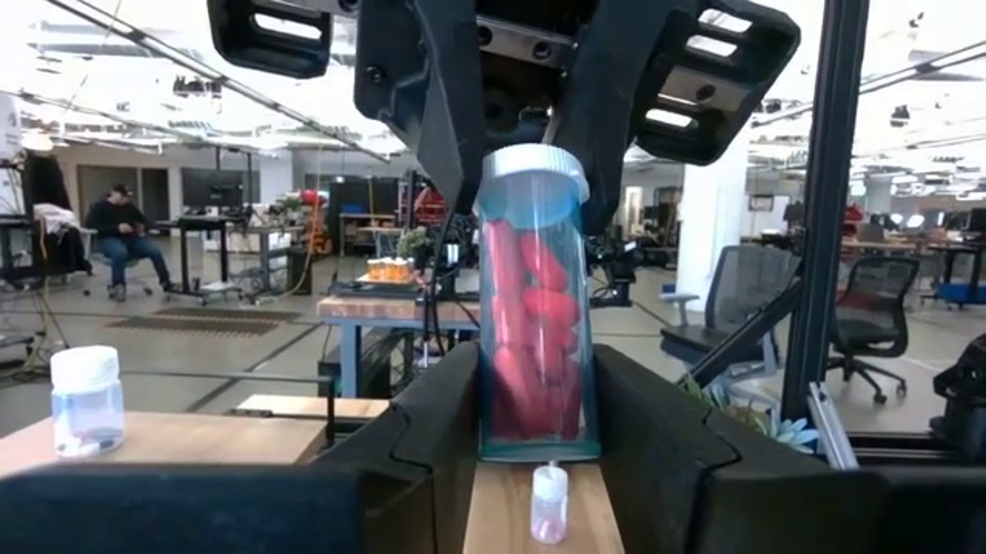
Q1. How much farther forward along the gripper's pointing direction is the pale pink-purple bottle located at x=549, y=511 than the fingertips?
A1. 26.6 centimetres

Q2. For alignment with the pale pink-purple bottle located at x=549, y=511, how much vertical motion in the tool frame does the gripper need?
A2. down by 30.5 centimetres

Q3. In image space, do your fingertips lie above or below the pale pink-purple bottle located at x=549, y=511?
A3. above

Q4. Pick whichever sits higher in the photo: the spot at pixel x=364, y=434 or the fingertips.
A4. the fingertips

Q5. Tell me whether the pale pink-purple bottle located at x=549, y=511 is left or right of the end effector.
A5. right

